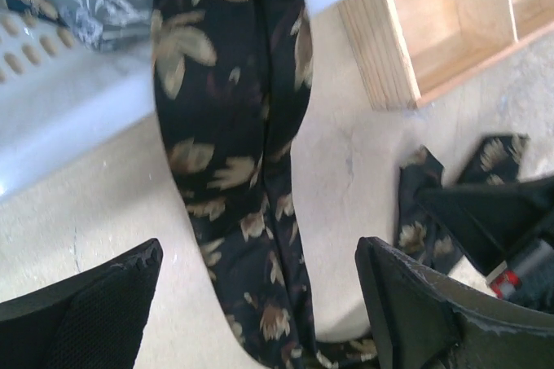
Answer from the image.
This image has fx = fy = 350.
(1) the depth at the wooden compartment tray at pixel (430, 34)?
A) 67.7 cm
B) 29.1 cm
C) 44.4 cm
Solution: B) 29.1 cm
(2) Relative to the gripper, how far over to the left or right is the wooden compartment tray?
A) 13.1 cm to the left
B) 13.1 cm to the right
Solution: B) 13.1 cm to the right
